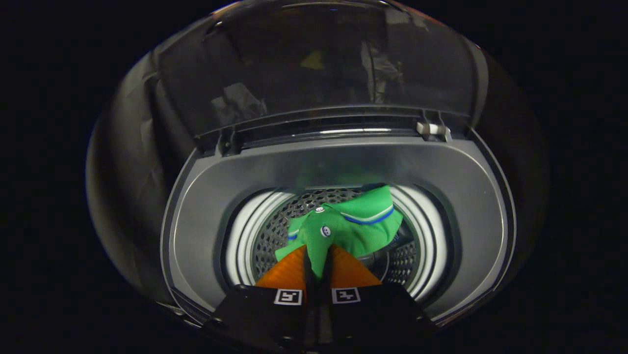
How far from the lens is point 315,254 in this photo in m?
0.11

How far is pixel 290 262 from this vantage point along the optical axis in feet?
0.34

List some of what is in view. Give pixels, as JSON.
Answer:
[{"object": "white ring", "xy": [240, 246]}, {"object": "grey top-loading washing machine", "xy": [196, 221]}, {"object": "dark see-through lid", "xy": [314, 63]}]

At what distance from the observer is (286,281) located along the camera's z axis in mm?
80

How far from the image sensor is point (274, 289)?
0.211 feet

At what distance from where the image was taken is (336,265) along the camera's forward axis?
101 mm
